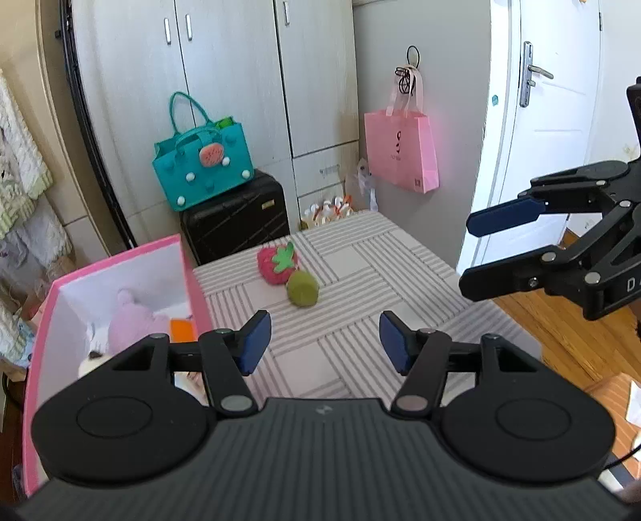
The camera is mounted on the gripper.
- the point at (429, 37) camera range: 29.2 in
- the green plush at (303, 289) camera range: 14.5 in
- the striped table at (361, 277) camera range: 16.6 in
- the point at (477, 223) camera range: 7.1 in
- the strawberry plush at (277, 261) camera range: 16.0 in
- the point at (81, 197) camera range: 34.5 in
